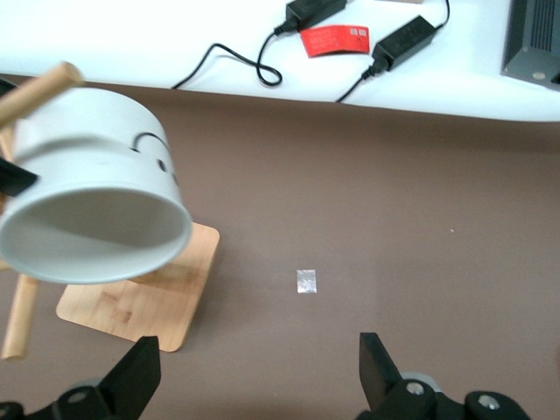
Question: If this image were rotated 180 degrees, which side of the cup would the gripper be on, left or right?
Answer: left

Question: Would it be wrong to say the cup is in the right half of the picture?
Answer: yes

